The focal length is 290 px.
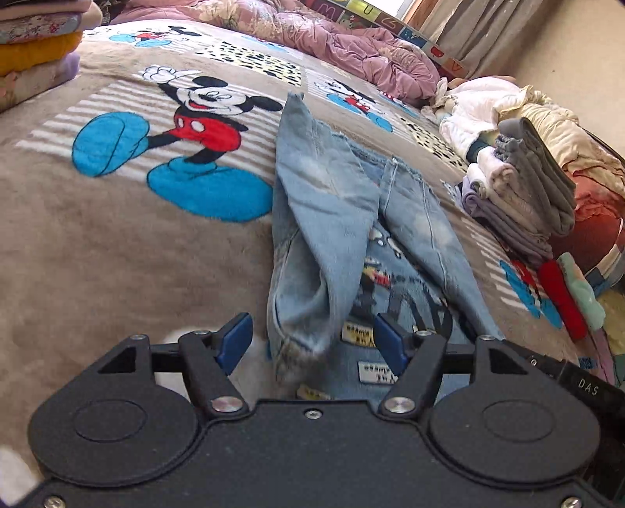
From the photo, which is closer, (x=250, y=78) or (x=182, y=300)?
(x=182, y=300)

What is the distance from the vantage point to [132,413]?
0.050 m

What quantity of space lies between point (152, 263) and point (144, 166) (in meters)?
0.103

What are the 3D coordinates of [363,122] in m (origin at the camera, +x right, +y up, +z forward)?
(0.104, 0.273, 0.571)

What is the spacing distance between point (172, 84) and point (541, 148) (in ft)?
2.171

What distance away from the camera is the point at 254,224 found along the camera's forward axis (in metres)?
0.222

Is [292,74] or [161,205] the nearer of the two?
[161,205]

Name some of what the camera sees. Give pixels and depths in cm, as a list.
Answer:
- pink quilt (351, 43): 114.9 cm
- jeans (324, 219): 21.0 cm
- blanket (128, 250): 15.6 cm

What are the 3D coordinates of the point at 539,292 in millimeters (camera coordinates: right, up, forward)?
(453, -81, 451)

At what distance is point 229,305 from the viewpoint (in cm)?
16.8

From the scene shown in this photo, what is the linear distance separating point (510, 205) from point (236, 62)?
2.205 feet

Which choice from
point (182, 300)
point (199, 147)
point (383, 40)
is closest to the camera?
point (182, 300)

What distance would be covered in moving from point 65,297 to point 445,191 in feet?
1.885

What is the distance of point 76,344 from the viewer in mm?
106

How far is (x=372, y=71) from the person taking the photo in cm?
116.8

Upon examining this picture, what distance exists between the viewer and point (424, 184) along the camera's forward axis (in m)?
0.418

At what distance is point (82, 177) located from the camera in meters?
0.169

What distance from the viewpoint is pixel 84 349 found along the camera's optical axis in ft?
0.352
